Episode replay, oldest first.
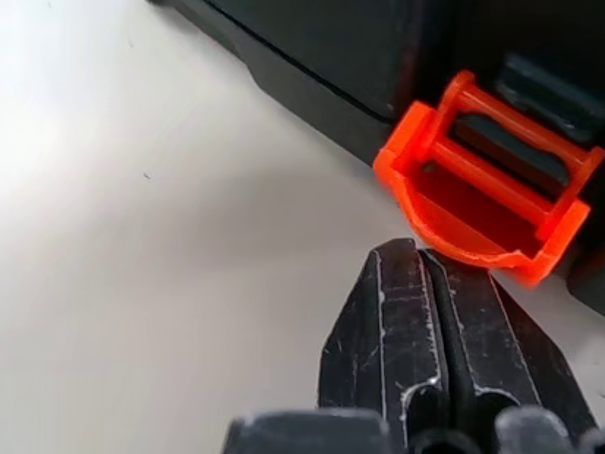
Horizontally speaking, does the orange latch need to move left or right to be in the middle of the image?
left

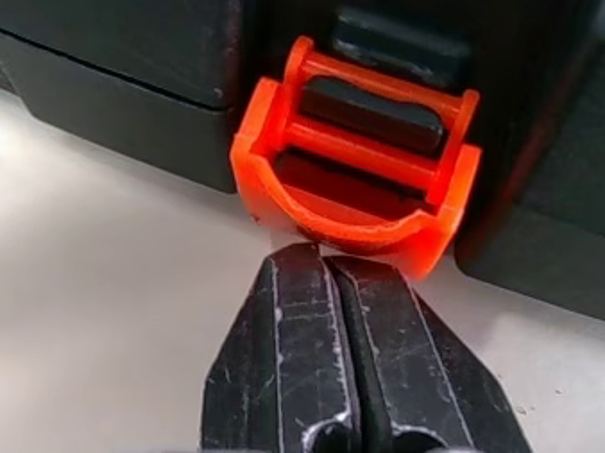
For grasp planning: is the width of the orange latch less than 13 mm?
no

